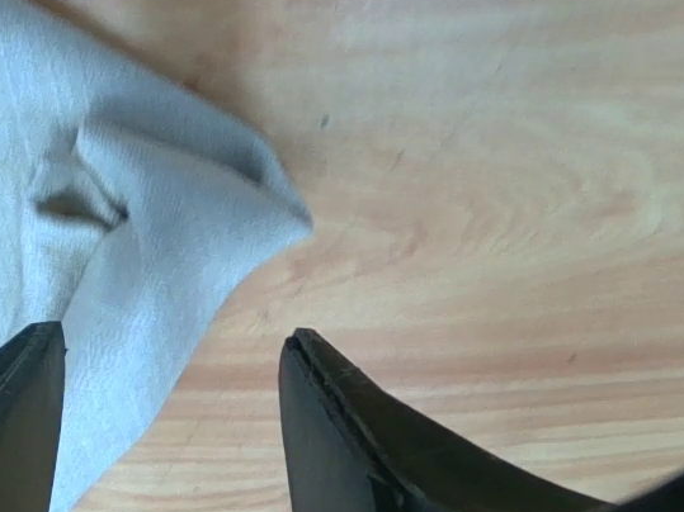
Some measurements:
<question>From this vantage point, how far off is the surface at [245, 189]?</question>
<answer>I'd say 186 mm.</answer>
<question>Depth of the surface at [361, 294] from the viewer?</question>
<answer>About 216 mm.</answer>
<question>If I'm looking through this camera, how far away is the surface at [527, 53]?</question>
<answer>Close to 190 mm.</answer>
